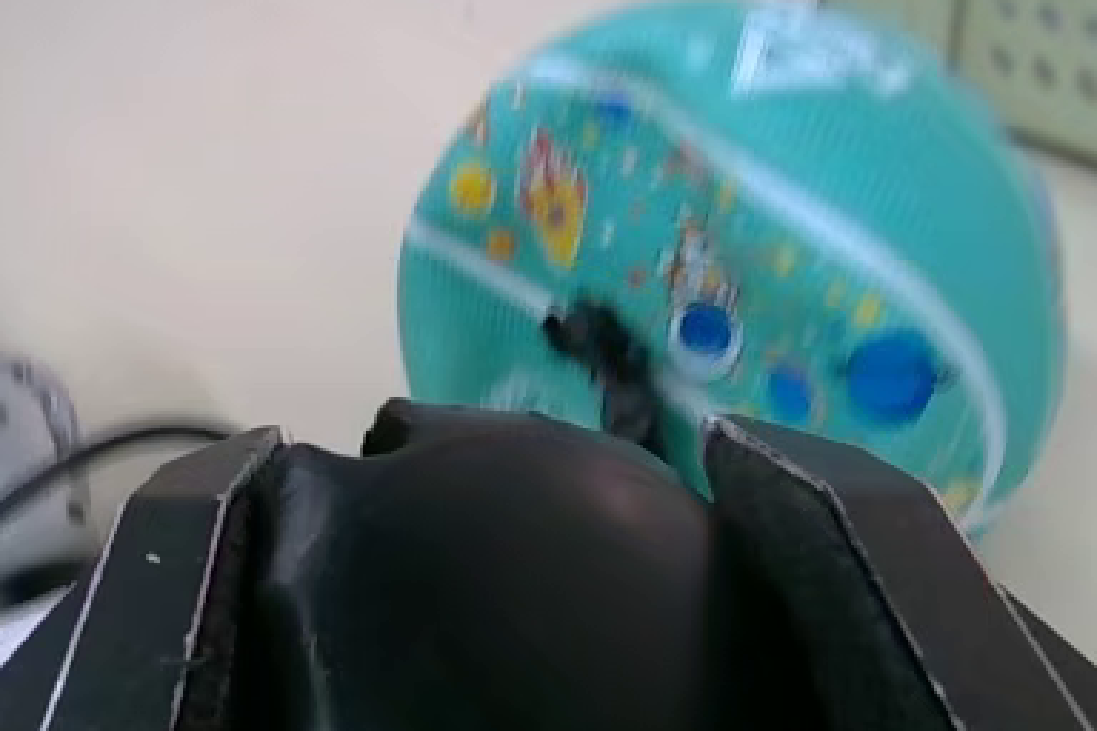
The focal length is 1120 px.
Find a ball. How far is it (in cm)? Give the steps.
Position in the image: (761, 175)
Endpoints: (425, 190), (1057, 293)
Apparent size = sqrt((1057 - 425)^2 + (293 - 190)^2) = 640 px
Actual size: about 15.5 cm
Distance from the camera = focal length * actual size / apparent size = 1120 * 15.5 / 640 = 27.1 cm
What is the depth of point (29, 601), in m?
0.27
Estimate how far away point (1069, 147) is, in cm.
45.5
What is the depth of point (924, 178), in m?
0.24
